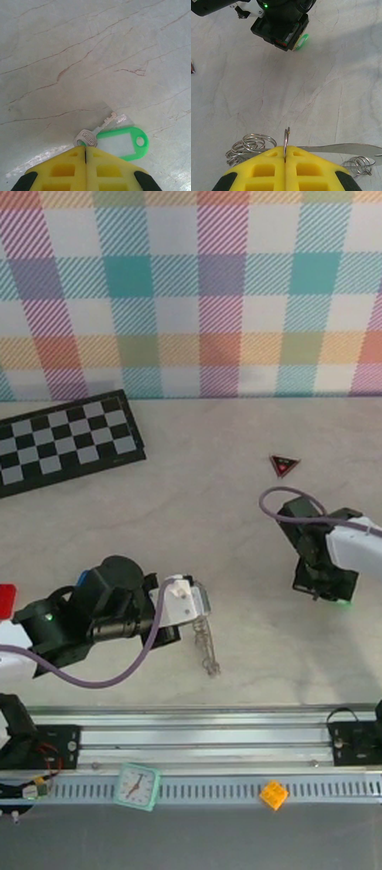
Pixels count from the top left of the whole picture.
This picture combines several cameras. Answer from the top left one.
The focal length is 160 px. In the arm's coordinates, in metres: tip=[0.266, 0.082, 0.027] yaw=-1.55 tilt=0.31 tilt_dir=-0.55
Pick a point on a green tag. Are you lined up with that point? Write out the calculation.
Green tag: pixel (122, 144)
Going straight down, the gripper lands at: (81, 143)
Error right in the image: about 0.031 m
Error up in the image: about -0.005 m
Image right, in the arm's axes = (cos(yaw), sin(yaw)) = (cos(-1.55), sin(-1.55)) = (0.021, -1.000)
Image up, in the arm's axes = (-sin(yaw), cos(yaw)) = (1.000, 0.021)
Move = error right * image right + error up * image up = 0.031 * (0.021, -1.000) + (-0.005) * (1.000, 0.021) = (-0.004, -0.031) m
Target = tip + move = (0.266, 0.082) + (-0.004, -0.031) = (0.262, 0.051) m
Distance to move = sqrt((-0.004)^2 + (-0.031)^2) = 0.031 m
Lined up (within 0.02 m)? 0.031 >= 0.02, so no
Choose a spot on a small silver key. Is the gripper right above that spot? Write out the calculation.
Small silver key: pixel (92, 137)
Going straight down, the gripper lands at: (81, 143)
Error right in the image: about 0.007 m
Error up in the image: about 0.004 m
Image right, in the arm's axes = (cos(yaw), sin(yaw)) = (cos(-1.55), sin(-1.55)) = (0.021, -1.000)
Image up, in the arm's axes = (-sin(yaw), cos(yaw)) = (1.000, 0.021)
Move = error right * image right + error up * image up = 0.007 * (0.021, -1.000) + 0.004 * (1.000, 0.021) = (0.004, -0.007) m
Target = tip + move = (0.266, 0.082) + (0.004, -0.007) = (0.270, 0.075) m
Distance to move = sqrt(0.004^2 + (-0.007)^2) = 0.008 m
Lined up (within 0.02 m)? 0.008 < 0.02, so yes
